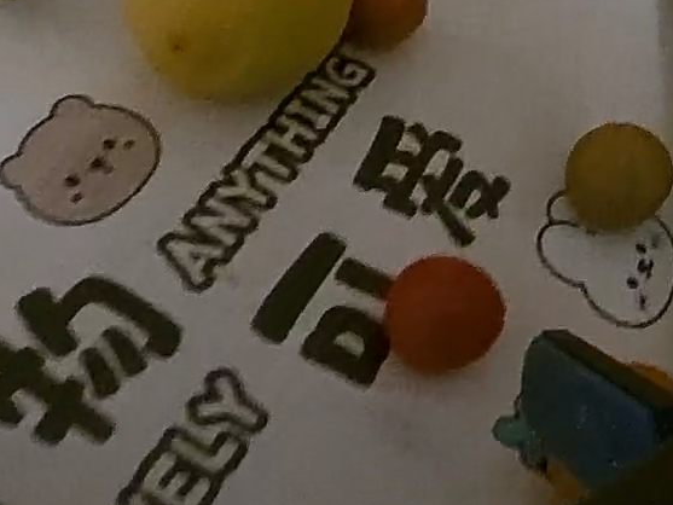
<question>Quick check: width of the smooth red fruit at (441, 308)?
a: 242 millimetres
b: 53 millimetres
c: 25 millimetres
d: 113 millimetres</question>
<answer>c</answer>
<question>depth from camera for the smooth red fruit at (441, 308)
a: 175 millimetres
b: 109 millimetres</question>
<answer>a</answer>
